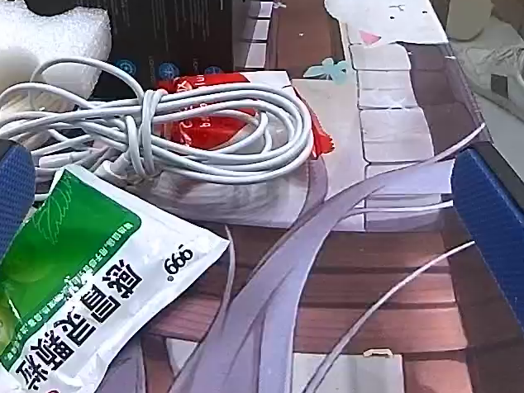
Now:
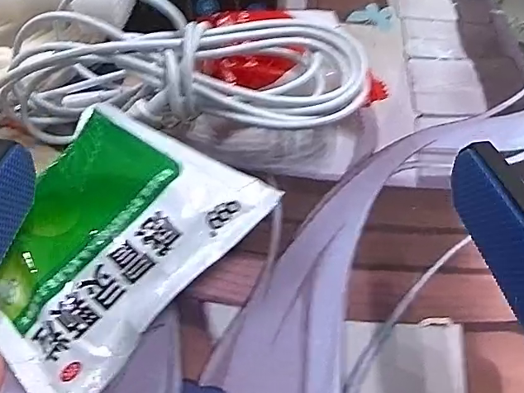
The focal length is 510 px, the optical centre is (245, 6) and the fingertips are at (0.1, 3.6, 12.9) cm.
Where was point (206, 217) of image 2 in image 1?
[163, 263]
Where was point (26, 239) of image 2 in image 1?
[7, 283]
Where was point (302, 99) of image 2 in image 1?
[251, 156]
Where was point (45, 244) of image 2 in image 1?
[24, 289]
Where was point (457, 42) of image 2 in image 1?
[409, 91]
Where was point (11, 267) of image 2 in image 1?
out of view
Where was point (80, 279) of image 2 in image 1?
[55, 319]
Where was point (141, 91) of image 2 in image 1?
[107, 152]
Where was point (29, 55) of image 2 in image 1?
[6, 123]
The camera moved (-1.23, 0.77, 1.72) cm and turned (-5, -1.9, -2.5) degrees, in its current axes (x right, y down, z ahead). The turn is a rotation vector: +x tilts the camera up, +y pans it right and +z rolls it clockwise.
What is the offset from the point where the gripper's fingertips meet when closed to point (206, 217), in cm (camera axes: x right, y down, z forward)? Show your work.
Match in image 1: (163, 263)
Lens distortion: too large to triangulate
Estimated depth ≈ 12.3 cm
Right of the camera ≈ -1.0 cm
Down from the camera ≈ 5.4 cm
From the fingertips = (right, down, depth) - fingertips = (-1.0, 5.4, 12.3) - (0.1, 3.6, 12.9) = (-1.1, 1.8, -0.6) cm
Between the fingers? maybe
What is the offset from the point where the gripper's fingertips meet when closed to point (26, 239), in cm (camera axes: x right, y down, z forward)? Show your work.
Match in image 1: (7, 283)
Lens distortion: too large to triangulate
Estimated depth ≈ 11.7 cm
Right of the camera ≈ -5.9 cm
Down from the camera ≈ 6.2 cm
From the fingertips = (right, down, depth) - fingertips = (-5.9, 6.2, 11.7) - (0.1, 3.6, 12.9) = (-6.0, 2.6, -1.2) cm
Between the fingers? no
